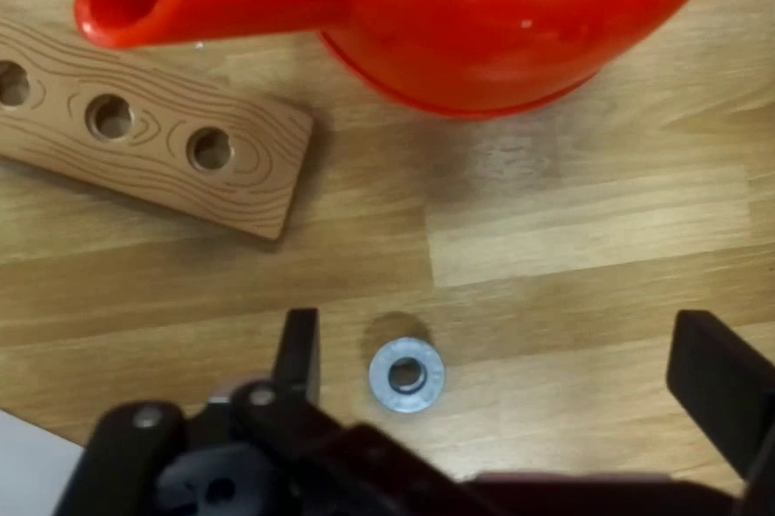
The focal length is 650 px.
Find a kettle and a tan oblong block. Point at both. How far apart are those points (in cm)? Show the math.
Kettle: pixel (472, 20), depth ≈ 12.2 cm
Tan oblong block: pixel (147, 148), depth ≈ 18.7 cm
Difference in the image plane ≈ 8.5 cm
Depth difference = 18.7 - 12.2 = 6.5 cm
Straight-line distance = √(difference in the image plane² + depth difference²) = √(8.5² + 6.5²) = 10.7 cm
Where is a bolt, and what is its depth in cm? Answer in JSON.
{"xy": [147, 417], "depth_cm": 10.6}
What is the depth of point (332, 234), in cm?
20.2
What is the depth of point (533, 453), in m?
0.21
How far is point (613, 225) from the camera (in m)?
0.21
